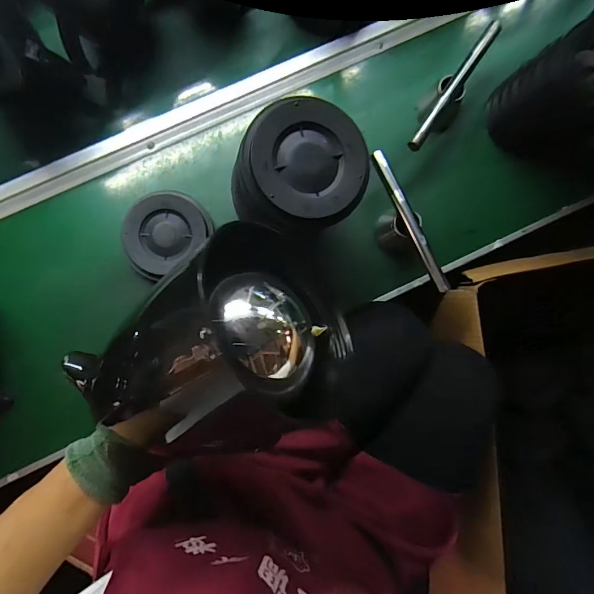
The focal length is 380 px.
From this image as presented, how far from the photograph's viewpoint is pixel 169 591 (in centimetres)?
23.4

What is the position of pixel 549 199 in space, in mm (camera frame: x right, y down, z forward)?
(378, -146, 570)

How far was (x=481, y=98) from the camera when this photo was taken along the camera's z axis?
0.571 meters

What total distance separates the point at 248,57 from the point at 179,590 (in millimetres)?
655

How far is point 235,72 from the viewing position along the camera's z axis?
59.8cm

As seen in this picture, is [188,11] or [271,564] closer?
[271,564]

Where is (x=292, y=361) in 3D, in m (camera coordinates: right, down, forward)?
(-0.003, 0.043, 0.255)

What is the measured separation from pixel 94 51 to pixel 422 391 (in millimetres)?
612

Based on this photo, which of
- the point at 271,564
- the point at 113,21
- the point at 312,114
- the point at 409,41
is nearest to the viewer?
the point at 271,564

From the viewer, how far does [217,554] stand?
0.970ft

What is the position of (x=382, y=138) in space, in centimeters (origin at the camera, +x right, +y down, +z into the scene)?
(12.5, -23.0, 55.5)

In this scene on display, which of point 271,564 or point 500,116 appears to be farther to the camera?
point 500,116

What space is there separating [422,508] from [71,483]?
37.9 centimetres

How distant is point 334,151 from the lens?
36.2 cm

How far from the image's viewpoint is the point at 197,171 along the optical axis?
54.5cm

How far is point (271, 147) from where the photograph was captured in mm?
346

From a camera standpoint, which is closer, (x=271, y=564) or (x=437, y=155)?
(x=271, y=564)

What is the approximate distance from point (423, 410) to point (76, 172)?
0.576m

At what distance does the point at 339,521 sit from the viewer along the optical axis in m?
0.458

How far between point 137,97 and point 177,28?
113 millimetres

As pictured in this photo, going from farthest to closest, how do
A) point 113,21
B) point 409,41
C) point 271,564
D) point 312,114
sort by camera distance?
point 409,41
point 113,21
point 312,114
point 271,564

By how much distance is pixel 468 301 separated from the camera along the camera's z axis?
0.545 m

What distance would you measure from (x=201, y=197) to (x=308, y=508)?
428 mm
